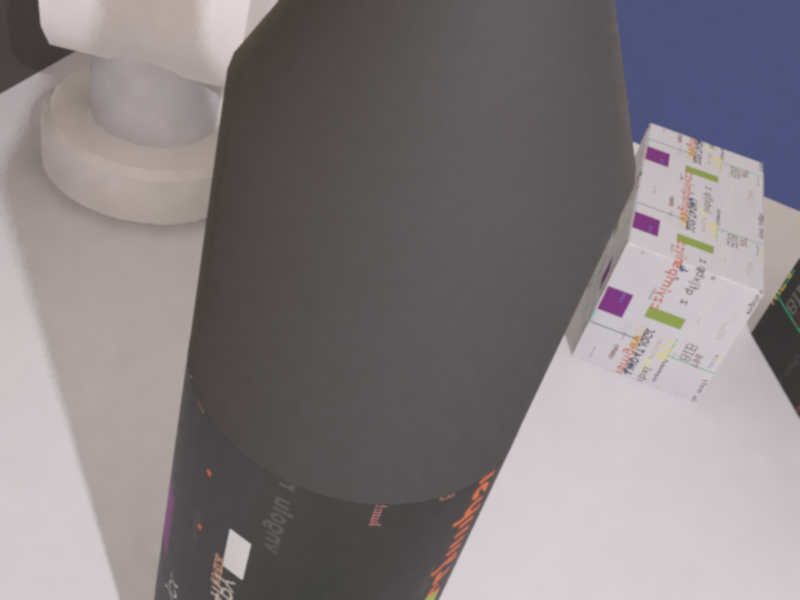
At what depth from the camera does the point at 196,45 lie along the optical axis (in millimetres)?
465

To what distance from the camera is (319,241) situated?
0.602 ft

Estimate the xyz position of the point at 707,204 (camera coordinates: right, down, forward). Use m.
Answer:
(0.160, -0.050, 0.520)

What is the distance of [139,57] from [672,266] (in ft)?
0.900

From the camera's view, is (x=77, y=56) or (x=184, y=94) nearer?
(x=184, y=94)

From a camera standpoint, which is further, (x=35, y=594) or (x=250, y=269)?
(x=35, y=594)

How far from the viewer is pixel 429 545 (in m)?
0.247

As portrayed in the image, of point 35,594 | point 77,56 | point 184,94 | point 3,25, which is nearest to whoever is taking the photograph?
point 35,594

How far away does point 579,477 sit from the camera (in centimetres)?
46.1

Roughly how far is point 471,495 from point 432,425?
3.9 centimetres

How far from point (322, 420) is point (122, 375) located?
255 mm

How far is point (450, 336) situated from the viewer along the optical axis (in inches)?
7.60

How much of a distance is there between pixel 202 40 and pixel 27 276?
139 millimetres

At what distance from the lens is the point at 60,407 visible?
42.1cm

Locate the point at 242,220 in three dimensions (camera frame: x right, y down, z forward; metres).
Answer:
(-0.031, -0.016, 0.197)

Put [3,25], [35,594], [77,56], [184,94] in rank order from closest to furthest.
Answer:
[35,594]
[184,94]
[3,25]
[77,56]

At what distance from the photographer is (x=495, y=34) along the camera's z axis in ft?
0.555

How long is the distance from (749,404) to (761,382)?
23 mm

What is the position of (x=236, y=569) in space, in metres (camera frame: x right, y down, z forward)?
(-0.042, 0.069, 0.254)

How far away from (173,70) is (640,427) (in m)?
0.290

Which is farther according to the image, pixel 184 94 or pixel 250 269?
pixel 184 94

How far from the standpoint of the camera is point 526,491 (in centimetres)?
44.7

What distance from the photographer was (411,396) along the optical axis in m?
0.204
